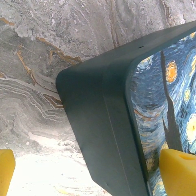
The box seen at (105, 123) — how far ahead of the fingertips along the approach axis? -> 7 mm.
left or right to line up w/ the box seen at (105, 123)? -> Right.
